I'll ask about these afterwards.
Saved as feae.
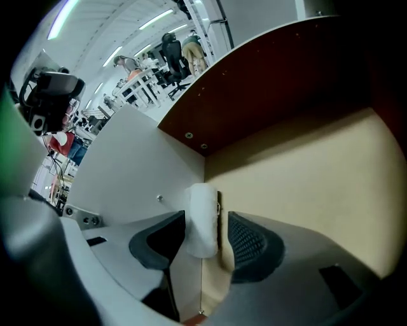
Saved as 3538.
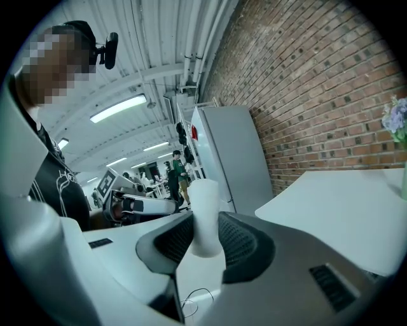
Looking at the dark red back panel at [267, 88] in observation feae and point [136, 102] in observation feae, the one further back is point [136, 102] in observation feae.
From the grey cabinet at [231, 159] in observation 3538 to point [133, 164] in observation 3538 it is 417.3 cm.
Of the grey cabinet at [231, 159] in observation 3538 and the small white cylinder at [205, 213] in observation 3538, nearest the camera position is the small white cylinder.
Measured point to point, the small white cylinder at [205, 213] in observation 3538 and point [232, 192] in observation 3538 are 76.7 cm apart.
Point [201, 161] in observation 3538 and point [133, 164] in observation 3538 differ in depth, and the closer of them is point [201, 161] in observation 3538.
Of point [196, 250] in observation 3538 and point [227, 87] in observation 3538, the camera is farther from point [227, 87] in observation 3538.
